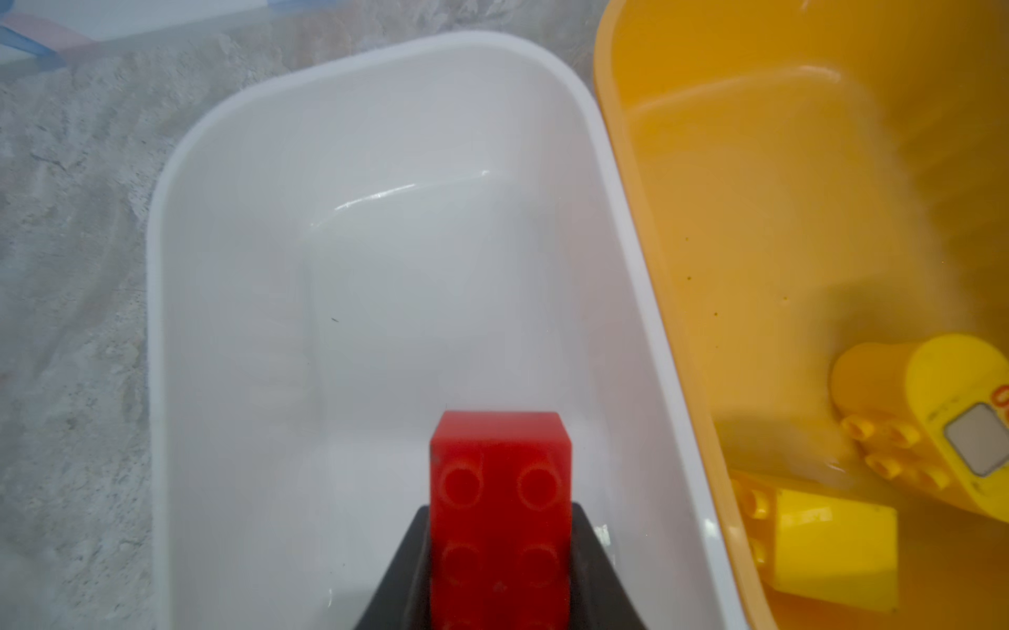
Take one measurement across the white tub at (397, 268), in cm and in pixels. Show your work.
Physical size ≈ 16.7 cm
Opposite edges: (149, 342), (662, 329)
Apparent size = √((662 - 149)² + (342 - 329)²) = 513 px
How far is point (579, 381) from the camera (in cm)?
16.4
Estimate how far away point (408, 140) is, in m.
0.159
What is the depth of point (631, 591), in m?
0.146
